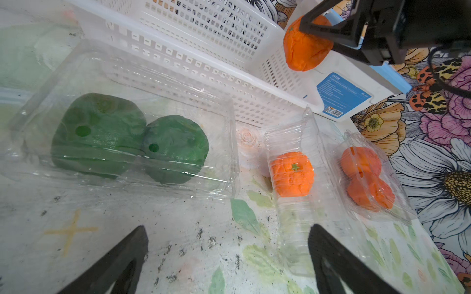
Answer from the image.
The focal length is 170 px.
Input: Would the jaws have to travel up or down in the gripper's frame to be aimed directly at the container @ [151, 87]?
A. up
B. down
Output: A
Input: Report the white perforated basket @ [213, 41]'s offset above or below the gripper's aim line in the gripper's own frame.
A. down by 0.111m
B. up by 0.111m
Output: B
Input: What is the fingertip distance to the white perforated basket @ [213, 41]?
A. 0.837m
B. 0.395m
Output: B
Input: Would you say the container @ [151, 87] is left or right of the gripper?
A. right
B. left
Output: B
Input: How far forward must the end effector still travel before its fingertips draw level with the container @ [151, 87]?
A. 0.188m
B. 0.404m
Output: A
